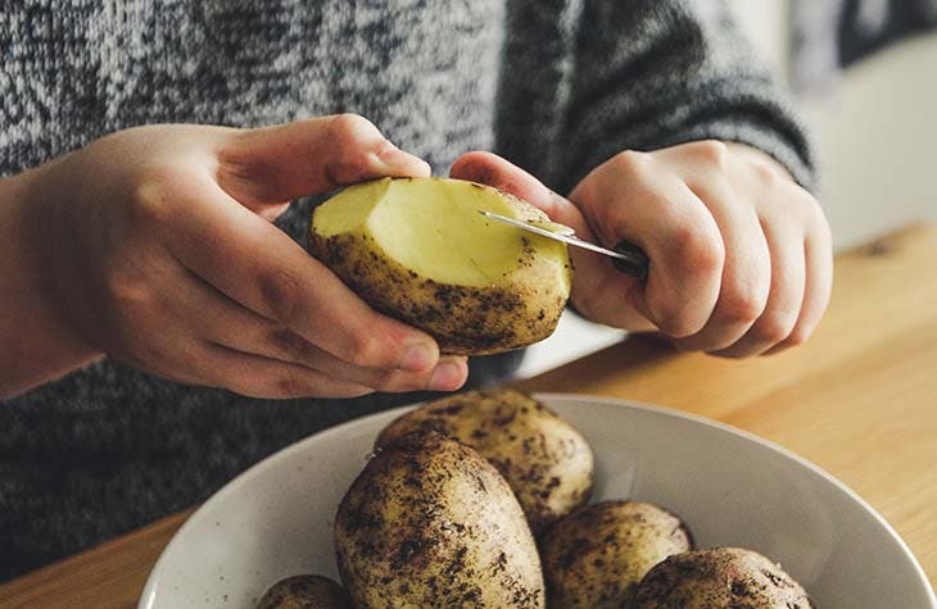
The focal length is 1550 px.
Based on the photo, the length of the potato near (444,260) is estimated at 0.09 metres.
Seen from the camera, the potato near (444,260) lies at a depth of 0.52 metres.
